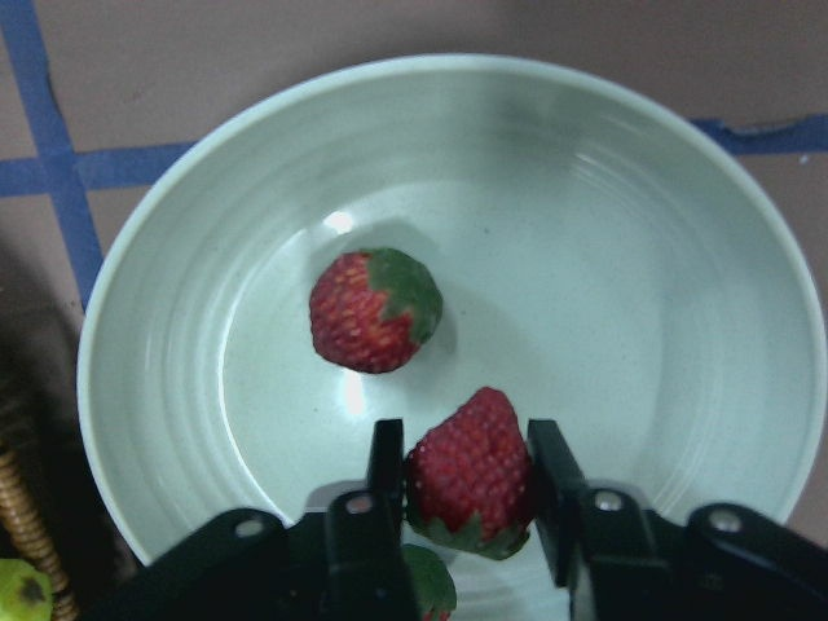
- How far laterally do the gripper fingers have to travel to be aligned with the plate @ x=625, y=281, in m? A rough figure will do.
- 0.04 m to the right
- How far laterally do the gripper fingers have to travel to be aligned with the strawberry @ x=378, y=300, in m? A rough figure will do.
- 0.02 m to the left
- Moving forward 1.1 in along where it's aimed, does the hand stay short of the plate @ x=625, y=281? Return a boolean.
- false
